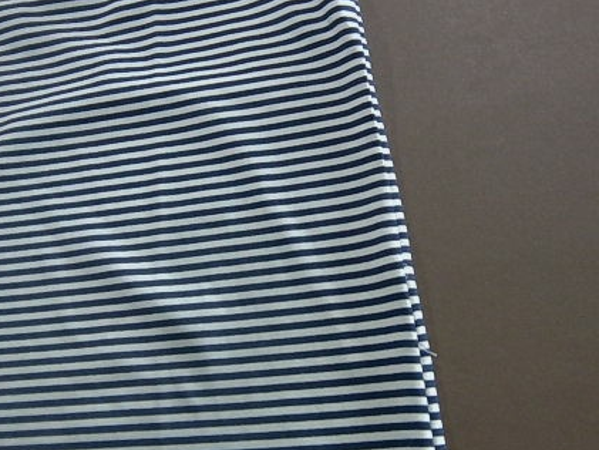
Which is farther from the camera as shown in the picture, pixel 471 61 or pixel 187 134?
pixel 187 134

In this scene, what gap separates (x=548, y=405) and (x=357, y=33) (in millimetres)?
186

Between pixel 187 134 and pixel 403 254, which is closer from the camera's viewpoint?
pixel 403 254

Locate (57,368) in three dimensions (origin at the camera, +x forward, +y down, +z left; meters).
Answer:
(0.307, 0.065, 0.109)

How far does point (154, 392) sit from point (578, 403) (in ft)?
0.580

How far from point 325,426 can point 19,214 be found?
0.612ft

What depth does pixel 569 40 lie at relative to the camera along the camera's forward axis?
290 millimetres

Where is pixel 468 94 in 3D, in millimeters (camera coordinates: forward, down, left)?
(296, -59, -77)

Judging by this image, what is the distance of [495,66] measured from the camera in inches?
11.66

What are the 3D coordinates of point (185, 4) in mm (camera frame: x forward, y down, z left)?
(350, -114, 59)

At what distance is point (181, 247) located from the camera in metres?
0.310

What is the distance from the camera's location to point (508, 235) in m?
0.273

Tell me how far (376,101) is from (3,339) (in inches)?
8.12

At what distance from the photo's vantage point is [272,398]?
0.908 feet

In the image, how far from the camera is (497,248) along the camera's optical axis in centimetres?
27.3

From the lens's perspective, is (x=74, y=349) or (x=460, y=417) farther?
(x=74, y=349)

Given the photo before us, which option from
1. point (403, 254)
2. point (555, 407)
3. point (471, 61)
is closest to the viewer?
point (555, 407)

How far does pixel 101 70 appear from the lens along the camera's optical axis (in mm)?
350

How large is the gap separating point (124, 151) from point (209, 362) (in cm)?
11.6

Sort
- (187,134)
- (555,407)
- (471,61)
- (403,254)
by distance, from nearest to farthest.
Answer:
(555,407) → (403,254) → (471,61) → (187,134)

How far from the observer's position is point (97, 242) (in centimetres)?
32.1

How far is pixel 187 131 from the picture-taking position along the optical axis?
1.072 ft

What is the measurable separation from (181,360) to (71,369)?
5.3cm
